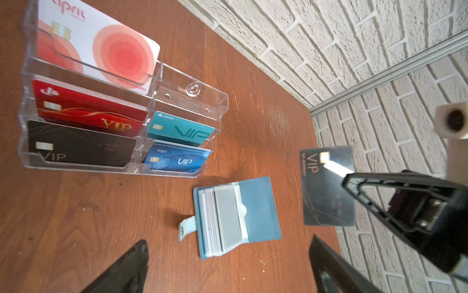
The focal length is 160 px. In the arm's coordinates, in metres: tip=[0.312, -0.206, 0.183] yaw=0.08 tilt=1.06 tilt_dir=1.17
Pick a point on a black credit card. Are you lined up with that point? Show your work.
Black credit card: at (326, 187)
Where the gripper would land, going straight down: (142, 240)
Gap right in the picture ≈ 0.131 m
Gap up in the picture ≈ 0.049 m
Picture right, in the arm's axes = (cos(yaw), sin(yaw)) = (cos(0.08), sin(0.08)) = (0.997, 0.080)
Picture up, in the arm's axes = (-sin(yaw), cos(yaw)) = (-0.080, 0.997)
Move = gap right · picture right + gap up · picture up = 0.131 · (0.997, 0.080) + 0.049 · (-0.080, 0.997) = (0.127, 0.059) m
Goal = tip + move = (0.312, -0.206) + (0.127, 0.059) = (0.439, -0.147) m
Length of the move = √(0.127² + 0.059²) = 0.140 m
Lined up (within 0.02 m)? 0.140 ≥ 0.02, so no
